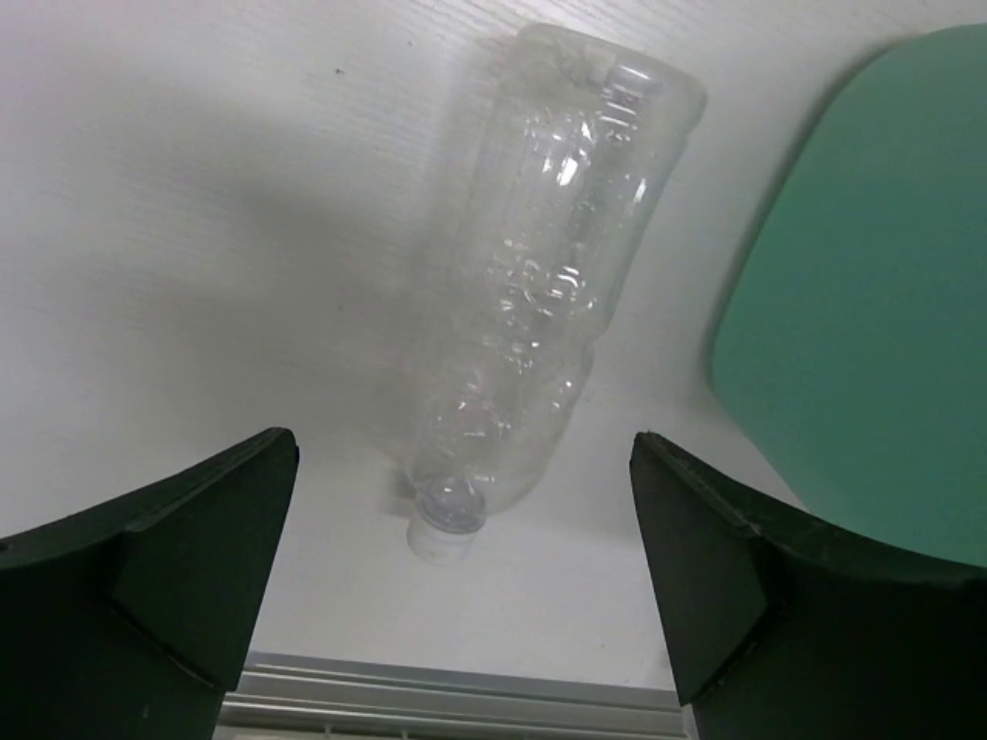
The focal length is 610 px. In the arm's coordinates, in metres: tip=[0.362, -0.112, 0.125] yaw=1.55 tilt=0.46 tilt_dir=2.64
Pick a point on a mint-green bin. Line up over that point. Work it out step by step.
Mint-green bin: at (852, 347)
Spot straight below the gripper: (409, 295)
Error right in the image ≈ 0.138 m
Error up in the image ≈ 0.000 m
Image right, in the arm's axes = (cos(yaw), sin(yaw)) = (cos(1.55), sin(1.55)) = (0.021, 1.000)
Image up, in the arm's axes = (-sin(yaw), cos(yaw)) = (-1.000, 0.021)
Move = error right · image right + error up · image up = 0.138 · (0.021, 1.000) + 0.000 · (-1.000, 0.021) = (0.003, 0.138) m
Target = tip + move = (0.362, -0.112) + (0.003, 0.138) = (0.365, 0.026) m
Distance to move = √(0.003² + 0.138²) = 0.138 m
Already lined up (within 0.02 m)? 0.138 ≥ 0.02, so no
